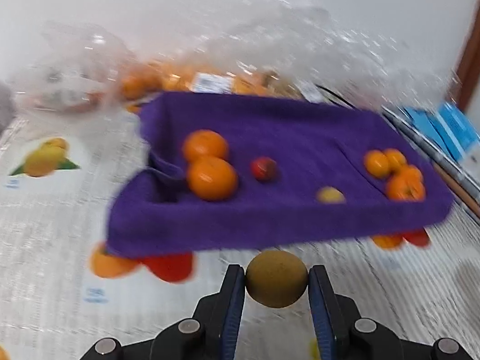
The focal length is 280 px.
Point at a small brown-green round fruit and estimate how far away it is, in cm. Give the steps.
Location: (277, 285)
Edges: (276, 249), (276, 308)
Size in the image = 308 - 249 = 59 px
Physical size ≈ 2.6 cm
Depth = focal length · physical size / size in the image = 280 · 2.6 / 59 = 12.3 cm
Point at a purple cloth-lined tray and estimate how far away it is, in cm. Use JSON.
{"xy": [235, 232], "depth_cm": 20.4}
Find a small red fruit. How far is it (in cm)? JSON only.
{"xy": [264, 168], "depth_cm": 26.3}
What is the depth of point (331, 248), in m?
0.238
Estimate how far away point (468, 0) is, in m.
0.444
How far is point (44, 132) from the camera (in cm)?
25.4
